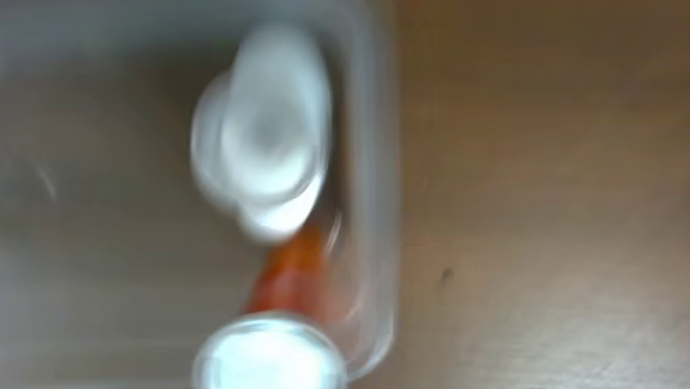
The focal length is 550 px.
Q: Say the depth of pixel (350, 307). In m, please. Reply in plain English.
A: Pixel (350, 307) sits 0.280 metres from the camera.
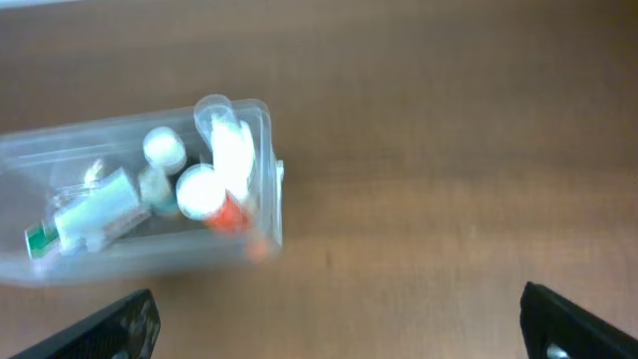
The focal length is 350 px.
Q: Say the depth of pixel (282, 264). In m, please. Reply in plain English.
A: Pixel (282, 264) sits 0.355 metres from the camera.
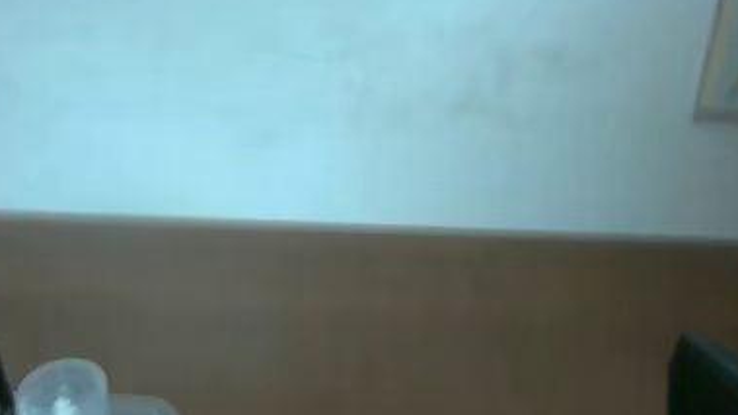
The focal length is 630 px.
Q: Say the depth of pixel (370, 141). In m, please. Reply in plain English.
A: Pixel (370, 141) sits 0.657 metres from the camera.
